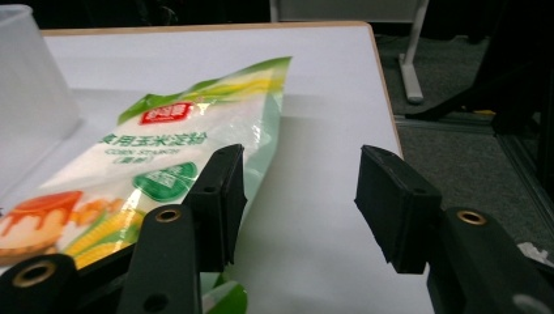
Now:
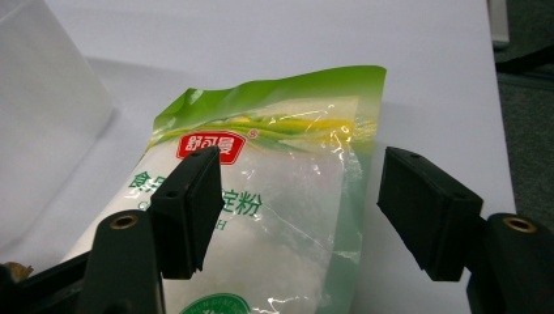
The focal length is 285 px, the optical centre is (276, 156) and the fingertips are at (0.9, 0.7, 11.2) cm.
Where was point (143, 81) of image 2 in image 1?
[107, 99]
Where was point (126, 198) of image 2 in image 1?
[95, 148]
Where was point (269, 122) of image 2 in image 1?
[212, 90]
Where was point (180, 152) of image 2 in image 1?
[143, 121]
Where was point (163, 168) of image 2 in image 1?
[129, 131]
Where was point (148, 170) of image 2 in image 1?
[115, 133]
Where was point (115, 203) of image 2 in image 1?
[85, 154]
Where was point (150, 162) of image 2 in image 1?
[119, 129]
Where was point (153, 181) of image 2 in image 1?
[119, 138]
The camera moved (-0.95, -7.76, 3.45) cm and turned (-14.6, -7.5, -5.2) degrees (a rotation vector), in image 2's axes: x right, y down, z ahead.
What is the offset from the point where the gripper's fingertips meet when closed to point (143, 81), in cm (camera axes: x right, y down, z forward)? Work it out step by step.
Match in image 1: (107, 99)
Lens distortion: small
Without the rotation = (107, 99) rotated by (14.6, 7.5, 5.2) degrees = (150, 10)
Shift in y = 10 - 81 = -71 px
Pixels from centre = 10 - 156 = -146 px
Depth = (focal length × move down - pixels from centre × move ahead) / shift = (285 × (-7.76) - (-146) × 3.45) / (-71) = (-2211.6 - (-503.7)) / (-71) = -1707.9 / (-71) = 24.1 cm
Right of the camera ≈ -11.4 cm
Down from the camera ≈ -6.4 cm
From the fingertips = (right, down, depth) - fingertips = (-11.4, -6.4, 24.1) - (0.9, 0.7, 11.2) = (-12.3, -7.1, 12.9) cm
If I closed now, would that point be between the fingertips? no
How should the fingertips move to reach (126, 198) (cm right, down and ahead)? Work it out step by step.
Match in image 1: (95, 148)
Lens distortion: small
Without the rotation = (95, 148) rotated by (14.6, 7.5, 5.2) degrees = (141, 62)
Shift in y = 62 - 198 = -136 px
Pixels from centre = 62 - 156 = -94 px
Depth = (focal length × move down - pixels from centre × move ahead) / shift = (285 × (-7.76) - (-94) × 3.45) / (-136) = (-2211.6 - (-324.3)) / (-136) = -1887.3 / (-136) = 13.9 cm
Right of the camera = (x - centre x) × depth / focal length = (126 - 276) × 13.9 / 285 = -7.3 cm
Down from the camera = (y - centre y) × depth / focal length = (198 - 156) × 13.9 / 285 = 2.0 cm
From the fingertips = (right, down, depth) - fingertips = (-7.3, 2.0, 13.9) - (0.9, 0.7, 11.2) = (-8.2, 1.3, 2.7) cm
If I closed now, would that point be between the fingertips? no
